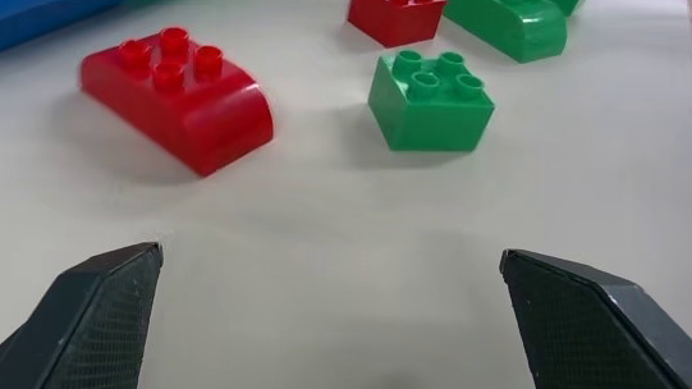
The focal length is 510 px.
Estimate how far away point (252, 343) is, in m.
0.108
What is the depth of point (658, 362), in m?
0.060
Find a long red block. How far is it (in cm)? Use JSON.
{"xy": [177, 97], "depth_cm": 14.4}
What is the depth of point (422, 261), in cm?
13.2
